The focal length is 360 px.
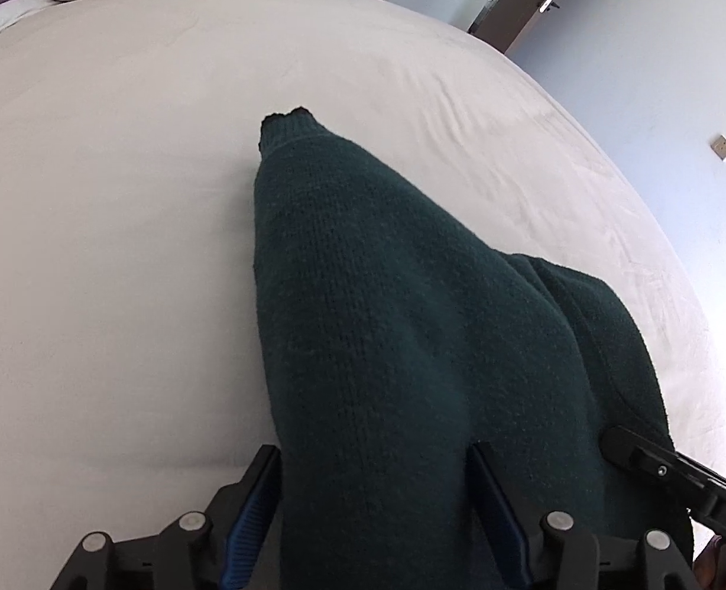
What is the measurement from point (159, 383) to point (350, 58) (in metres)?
0.442

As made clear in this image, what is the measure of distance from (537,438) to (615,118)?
74.13 inches

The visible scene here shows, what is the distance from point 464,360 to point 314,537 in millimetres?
70

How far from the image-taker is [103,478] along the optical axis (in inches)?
3.50

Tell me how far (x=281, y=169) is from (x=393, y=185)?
0.046 m

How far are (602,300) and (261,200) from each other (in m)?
0.175

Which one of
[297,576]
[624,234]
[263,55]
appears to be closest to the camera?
[297,576]

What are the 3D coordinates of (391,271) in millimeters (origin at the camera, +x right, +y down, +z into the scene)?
(9, -7, 110)

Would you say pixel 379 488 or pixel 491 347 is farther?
pixel 491 347

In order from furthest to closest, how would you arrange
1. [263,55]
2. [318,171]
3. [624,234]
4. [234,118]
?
[624,234], [263,55], [234,118], [318,171]

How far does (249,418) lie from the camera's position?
12.2 cm

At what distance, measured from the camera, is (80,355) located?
109 millimetres

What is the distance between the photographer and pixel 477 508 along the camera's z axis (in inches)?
3.27

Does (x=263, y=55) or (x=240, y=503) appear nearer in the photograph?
(x=240, y=503)

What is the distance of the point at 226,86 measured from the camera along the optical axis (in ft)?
0.849

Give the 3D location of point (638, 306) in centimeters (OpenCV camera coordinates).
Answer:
(29.6, -0.1, 31.1)

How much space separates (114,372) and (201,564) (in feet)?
0.291

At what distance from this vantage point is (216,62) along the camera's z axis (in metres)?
0.286

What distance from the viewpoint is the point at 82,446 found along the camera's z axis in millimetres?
92

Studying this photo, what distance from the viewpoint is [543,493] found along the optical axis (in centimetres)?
9.9

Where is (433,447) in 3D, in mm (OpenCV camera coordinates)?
(18, 39, 87)

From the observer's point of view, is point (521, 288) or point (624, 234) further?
point (624, 234)

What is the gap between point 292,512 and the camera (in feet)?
0.257
